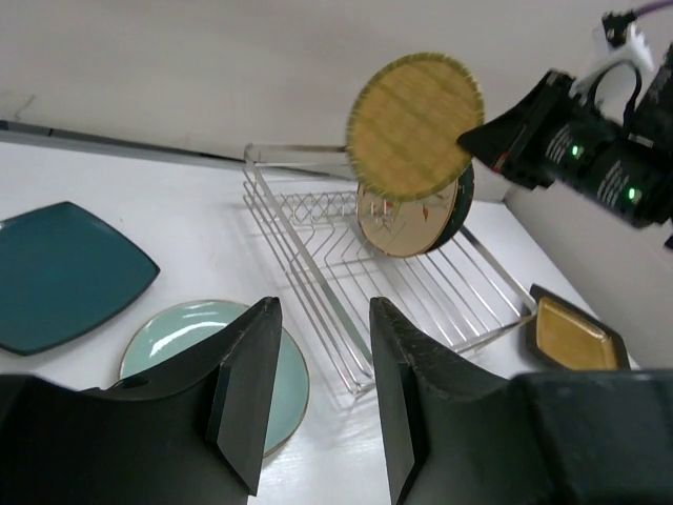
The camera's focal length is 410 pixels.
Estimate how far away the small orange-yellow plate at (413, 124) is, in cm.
45.8
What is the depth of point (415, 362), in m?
0.085
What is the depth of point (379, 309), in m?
0.127
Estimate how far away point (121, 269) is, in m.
0.485
